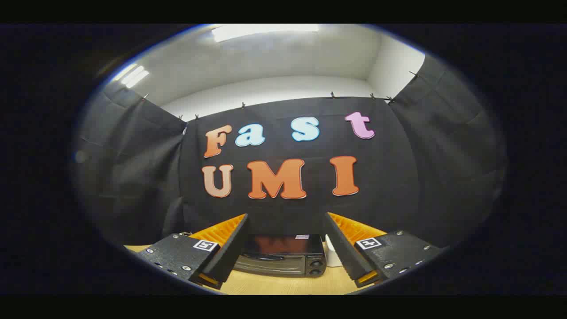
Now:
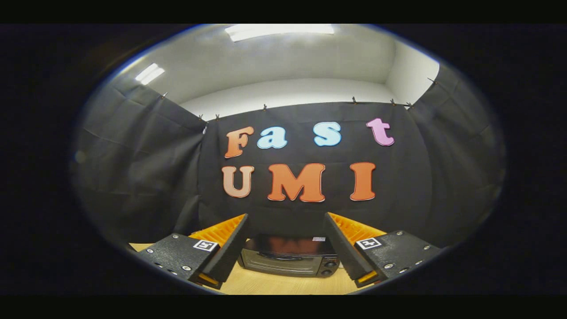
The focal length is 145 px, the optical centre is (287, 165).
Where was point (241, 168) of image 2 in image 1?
[220, 167]
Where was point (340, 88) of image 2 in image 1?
[319, 84]
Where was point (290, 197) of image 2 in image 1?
[271, 195]
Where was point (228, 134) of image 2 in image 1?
[207, 134]
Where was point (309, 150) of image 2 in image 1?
[288, 146]
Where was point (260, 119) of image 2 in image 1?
[238, 117]
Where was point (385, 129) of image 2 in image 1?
[365, 122]
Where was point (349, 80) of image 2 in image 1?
[329, 77]
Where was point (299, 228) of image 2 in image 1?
[282, 225]
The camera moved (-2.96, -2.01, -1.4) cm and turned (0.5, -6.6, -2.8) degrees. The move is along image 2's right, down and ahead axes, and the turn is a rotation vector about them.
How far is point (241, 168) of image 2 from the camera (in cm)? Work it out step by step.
In image 1: (220, 167)
Lens distortion: too large to triangulate
Depth ≈ 106.9 cm
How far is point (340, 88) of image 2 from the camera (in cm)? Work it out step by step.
In image 1: (319, 84)
Lens distortion: too large to triangulate
Depth ≈ 214.2 cm
